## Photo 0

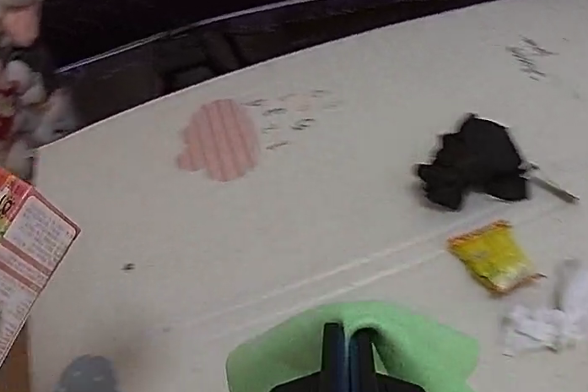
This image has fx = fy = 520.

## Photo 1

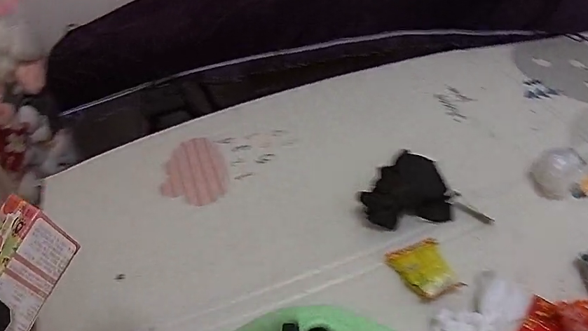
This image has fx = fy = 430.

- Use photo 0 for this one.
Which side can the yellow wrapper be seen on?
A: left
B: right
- B
